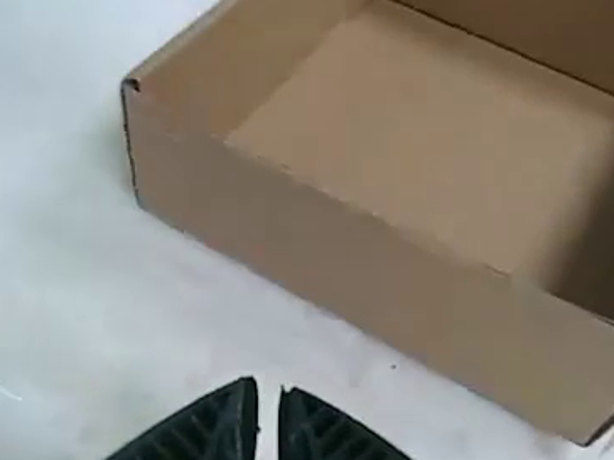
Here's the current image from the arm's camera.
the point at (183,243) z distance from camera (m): 0.238
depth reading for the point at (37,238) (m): 0.233
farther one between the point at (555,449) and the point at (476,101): point at (476,101)
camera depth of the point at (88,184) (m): 0.248
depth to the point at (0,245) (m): 0.230
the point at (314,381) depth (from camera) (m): 0.213
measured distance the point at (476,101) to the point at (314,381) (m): 0.142
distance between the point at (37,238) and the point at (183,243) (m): 0.044
